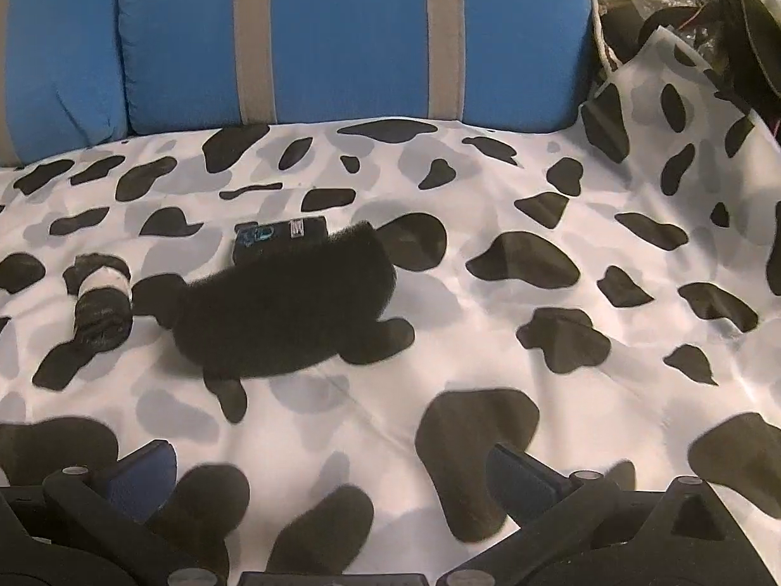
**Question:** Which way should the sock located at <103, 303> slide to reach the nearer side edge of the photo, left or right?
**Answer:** left

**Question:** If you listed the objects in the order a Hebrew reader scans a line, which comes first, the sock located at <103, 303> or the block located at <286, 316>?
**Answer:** the block

